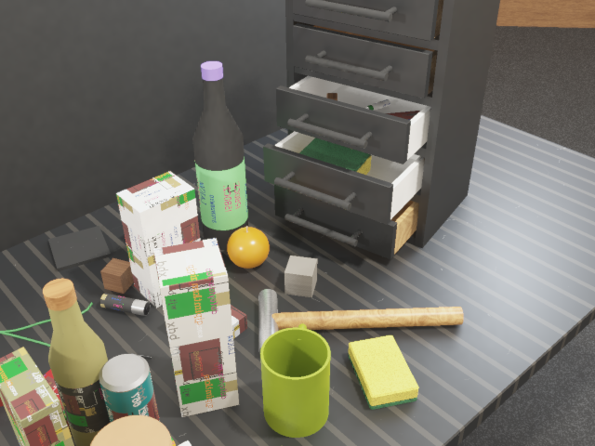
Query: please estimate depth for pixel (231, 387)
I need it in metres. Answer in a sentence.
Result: Its depth is about 0.809 m.
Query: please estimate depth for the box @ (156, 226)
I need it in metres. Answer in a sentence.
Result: Its depth is about 0.904 m.
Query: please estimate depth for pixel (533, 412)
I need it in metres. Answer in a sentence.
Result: Its depth is about 1.599 m.
